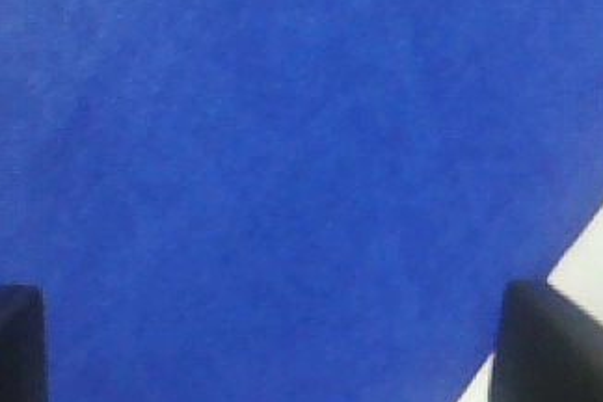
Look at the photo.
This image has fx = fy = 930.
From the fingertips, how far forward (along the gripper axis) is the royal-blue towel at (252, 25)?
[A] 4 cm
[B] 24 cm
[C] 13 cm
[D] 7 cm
[B]
